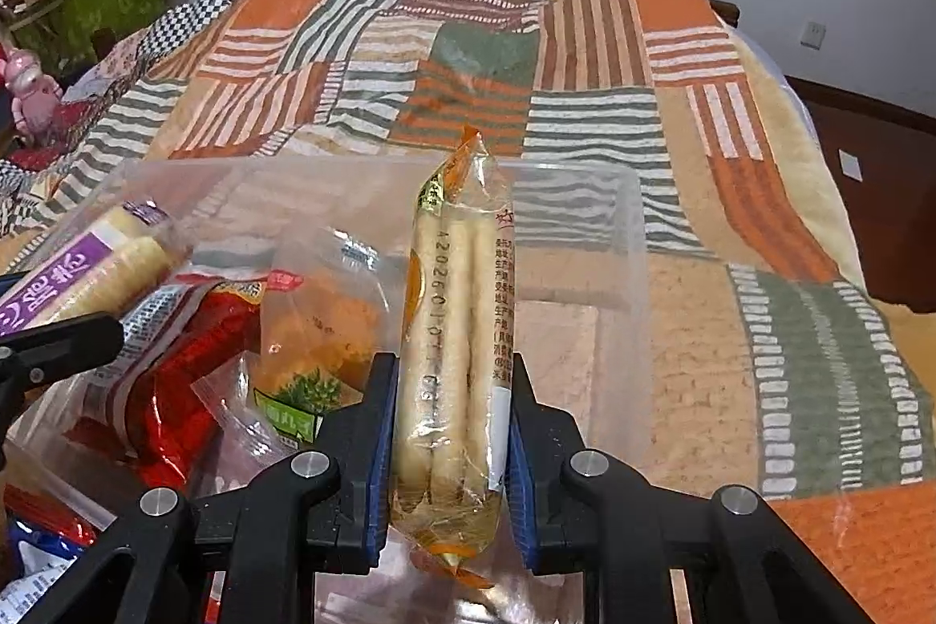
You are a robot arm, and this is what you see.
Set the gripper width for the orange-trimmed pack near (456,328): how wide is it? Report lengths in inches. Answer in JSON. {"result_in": 0.9}
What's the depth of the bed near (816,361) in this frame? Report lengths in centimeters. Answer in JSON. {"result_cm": 15.9}
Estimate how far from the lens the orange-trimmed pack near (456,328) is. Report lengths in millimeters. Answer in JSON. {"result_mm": 101}
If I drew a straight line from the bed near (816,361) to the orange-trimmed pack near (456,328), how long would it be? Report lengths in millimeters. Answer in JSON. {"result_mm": 167}
